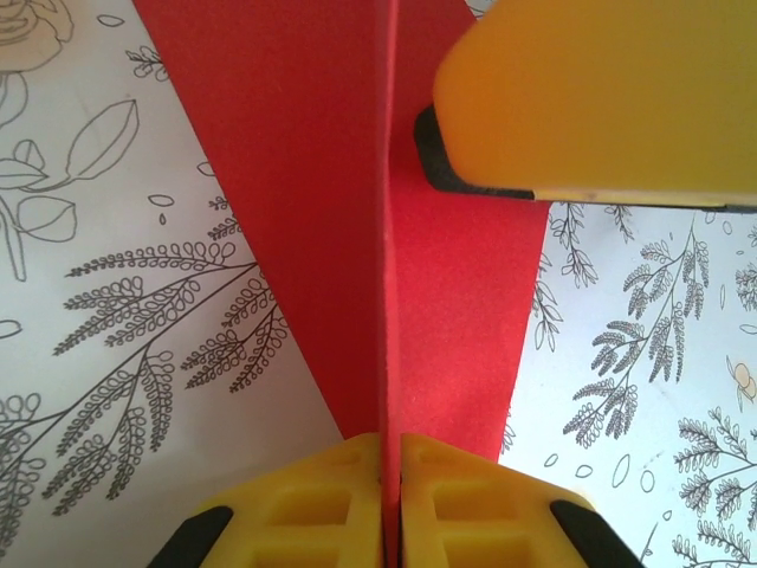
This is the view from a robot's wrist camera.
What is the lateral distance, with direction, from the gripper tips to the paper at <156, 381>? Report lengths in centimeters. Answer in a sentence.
Measured sideways from the fingers, the position of the paper at <156, 381> is 4.3cm to the left.

